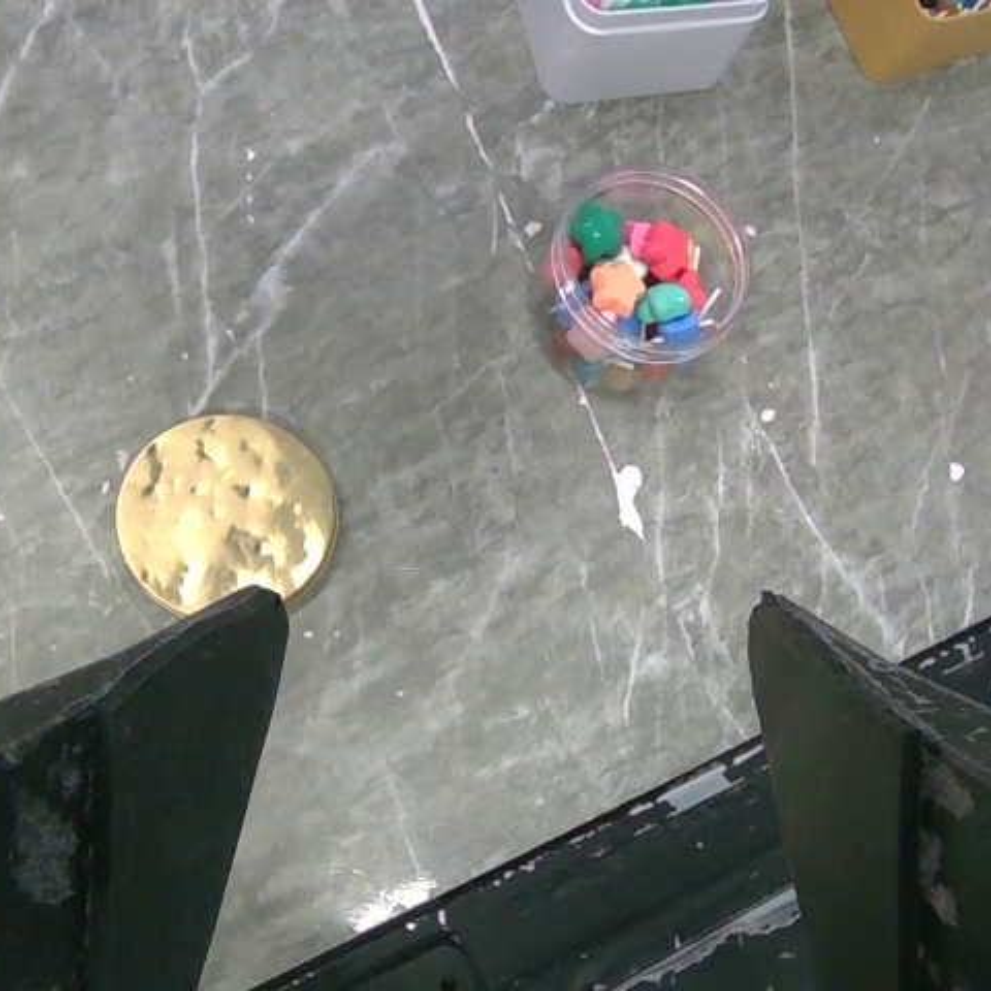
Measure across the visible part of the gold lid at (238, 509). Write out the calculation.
Actual size: about 8.4 cm
Edges: (115, 525), (335, 498)
Size in pixels = sqrt((335 - 115)^2 + (525 - 498)^2) = 222 px
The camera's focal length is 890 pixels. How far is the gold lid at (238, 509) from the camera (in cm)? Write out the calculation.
Distance from the camera = focal length * actual size / size in pixels = 890 * 8.4 / 222 = 33.7 cm
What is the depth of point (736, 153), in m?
0.45
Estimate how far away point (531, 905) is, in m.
0.37
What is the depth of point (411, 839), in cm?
36.0
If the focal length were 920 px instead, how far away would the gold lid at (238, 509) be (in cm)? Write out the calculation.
Distance from the camera = focal length * actual size / size in pixels = 920 * 8.4 / 222 = 34.8 cm
